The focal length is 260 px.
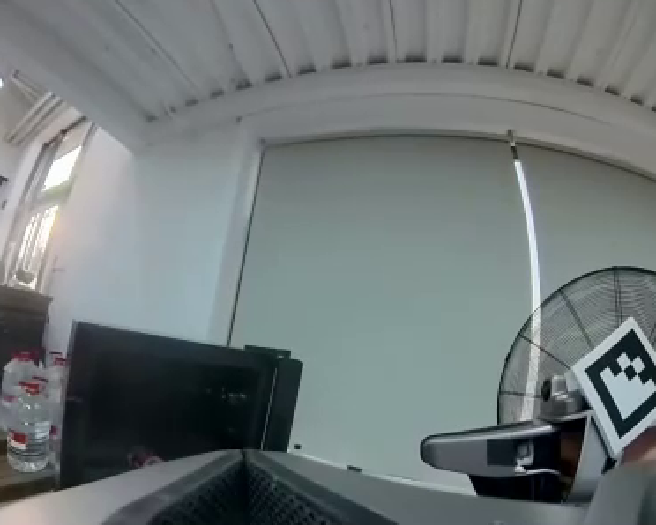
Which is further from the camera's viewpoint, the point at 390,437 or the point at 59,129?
the point at 59,129

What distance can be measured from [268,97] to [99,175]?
221.6 centimetres

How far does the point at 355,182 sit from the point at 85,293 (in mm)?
2612

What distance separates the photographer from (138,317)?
5.358ft

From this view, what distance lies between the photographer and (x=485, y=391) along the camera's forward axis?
143.4cm

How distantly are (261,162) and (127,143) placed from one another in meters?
1.494

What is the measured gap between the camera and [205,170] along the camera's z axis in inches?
80.34

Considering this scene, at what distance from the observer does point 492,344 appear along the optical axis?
1.529 m

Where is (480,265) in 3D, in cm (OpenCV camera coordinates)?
(96.9, -1.2, 171.2)

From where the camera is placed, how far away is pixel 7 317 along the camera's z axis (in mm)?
1133

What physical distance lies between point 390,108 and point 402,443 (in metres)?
2.292

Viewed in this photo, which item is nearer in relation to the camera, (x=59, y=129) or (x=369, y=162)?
(x=369, y=162)

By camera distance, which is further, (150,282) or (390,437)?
(150,282)

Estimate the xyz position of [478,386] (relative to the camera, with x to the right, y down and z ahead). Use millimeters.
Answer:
(924, 670, 1451)

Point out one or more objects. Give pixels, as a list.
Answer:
- fridge [166, 402]
- water bottle [30, 414]

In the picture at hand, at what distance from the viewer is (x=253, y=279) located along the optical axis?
6.170 feet

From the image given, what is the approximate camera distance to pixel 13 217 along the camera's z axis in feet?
11.922

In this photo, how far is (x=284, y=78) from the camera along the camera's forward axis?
2.130 metres
